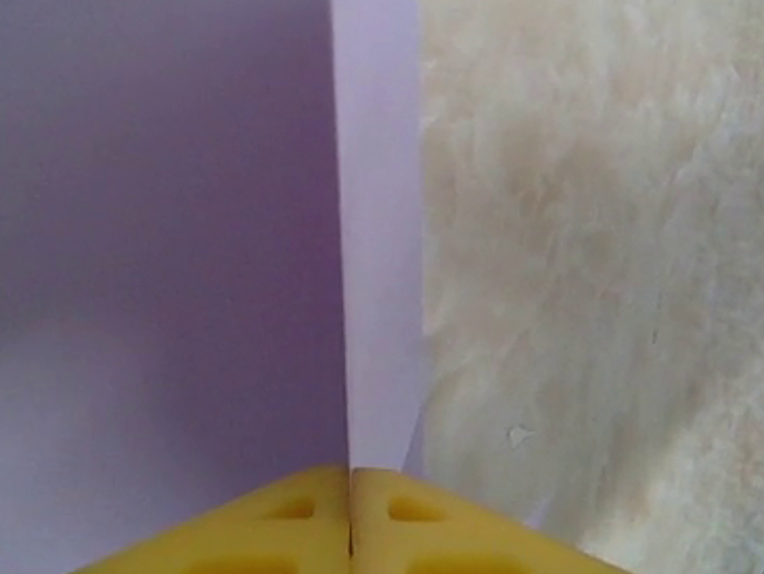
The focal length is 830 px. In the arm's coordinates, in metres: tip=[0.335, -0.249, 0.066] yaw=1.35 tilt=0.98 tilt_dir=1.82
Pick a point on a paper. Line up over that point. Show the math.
Paper: at (155, 327)
Spot straight below the gripper: (86, 422)
Gap right in the image ≈ 0.013 m
Gap up in the image ≈ 0.012 m
Image right, in the arm's axes = (cos(yaw), sin(yaw)) = (cos(1.35), sin(1.35)) = (0.219, 0.976)
Image up, in the arm's axes = (-sin(yaw), cos(yaw)) = (-0.976, 0.219)
Move = gap right × image right + gap up × image up = 0.013 × (0.219, 0.976) + 0.012 × (-0.976, 0.219) = (-0.009, 0.015) m
New position = tip + move = (0.335, -0.249) + (-0.009, 0.015) = (0.326, -0.234) m
Length of the move = √((-0.009)² + 0.015²) = 0.017 m
Lined up already (within 0.02 m)? 0.017 < 0.02, so yes
